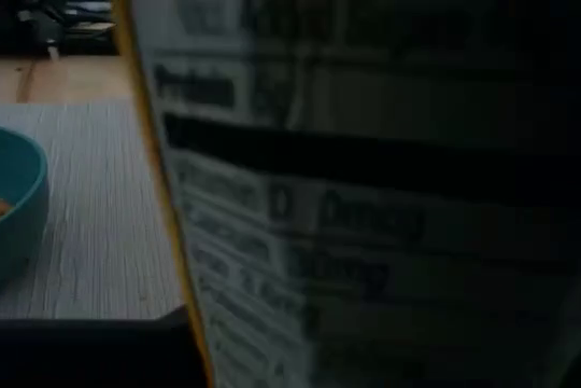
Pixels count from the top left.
With respect to the fingers, the teal bowl @ (5, 167) is located on the left.
